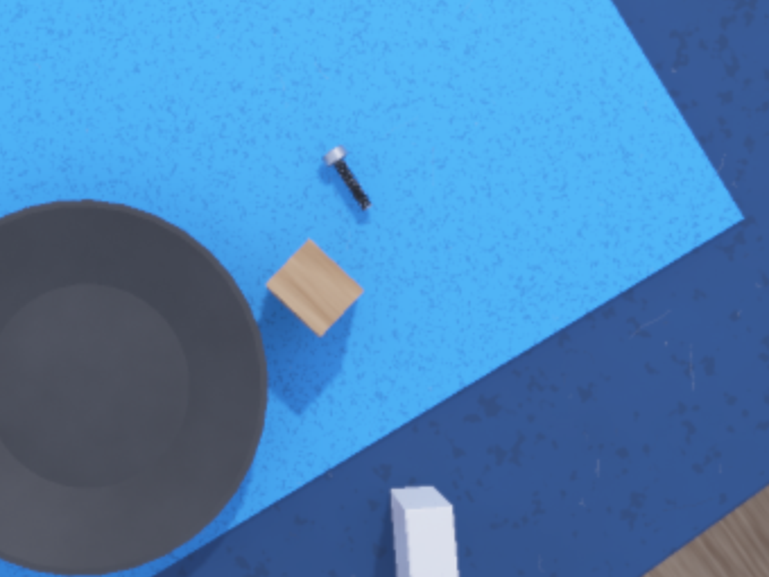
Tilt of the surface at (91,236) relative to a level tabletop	32 degrees
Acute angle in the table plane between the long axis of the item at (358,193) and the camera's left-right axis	57 degrees
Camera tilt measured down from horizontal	85 degrees
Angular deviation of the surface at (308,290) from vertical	90 degrees
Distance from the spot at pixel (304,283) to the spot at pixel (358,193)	56 mm
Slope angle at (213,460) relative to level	32 degrees
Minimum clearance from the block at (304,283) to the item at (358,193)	26 mm
